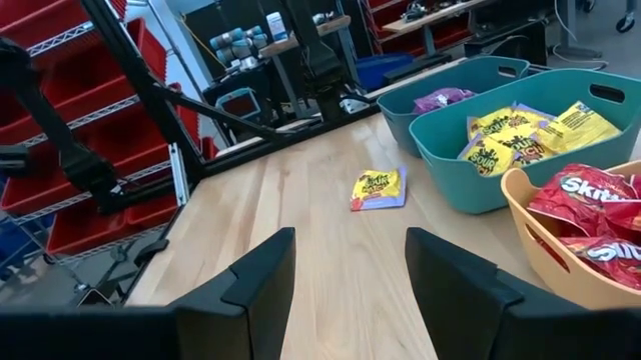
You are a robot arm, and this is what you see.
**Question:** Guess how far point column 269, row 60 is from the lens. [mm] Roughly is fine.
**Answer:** 2701

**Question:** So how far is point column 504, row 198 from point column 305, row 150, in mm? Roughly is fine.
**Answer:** 444

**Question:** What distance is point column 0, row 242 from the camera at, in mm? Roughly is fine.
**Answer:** 2633

